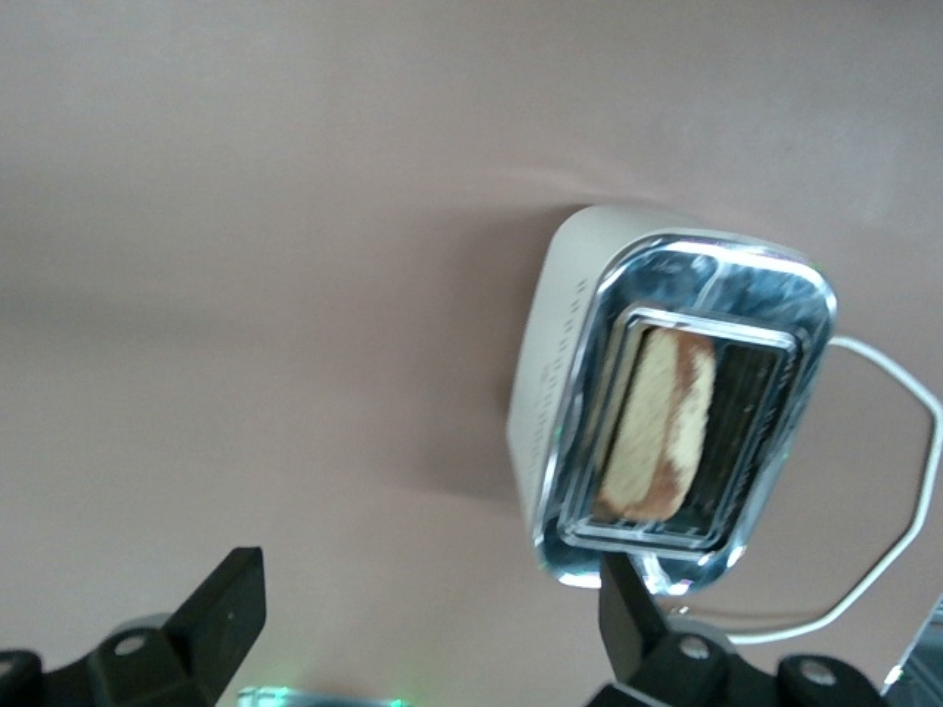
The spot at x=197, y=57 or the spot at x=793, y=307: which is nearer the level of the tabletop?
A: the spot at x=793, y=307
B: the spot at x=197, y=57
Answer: B
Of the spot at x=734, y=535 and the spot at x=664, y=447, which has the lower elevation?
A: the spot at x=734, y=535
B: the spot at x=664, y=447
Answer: A
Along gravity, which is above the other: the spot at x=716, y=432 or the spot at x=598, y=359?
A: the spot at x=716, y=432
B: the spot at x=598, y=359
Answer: B
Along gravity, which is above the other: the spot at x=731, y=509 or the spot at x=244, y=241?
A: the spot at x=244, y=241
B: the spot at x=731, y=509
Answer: B
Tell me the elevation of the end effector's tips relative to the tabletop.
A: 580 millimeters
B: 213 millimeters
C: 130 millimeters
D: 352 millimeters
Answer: D
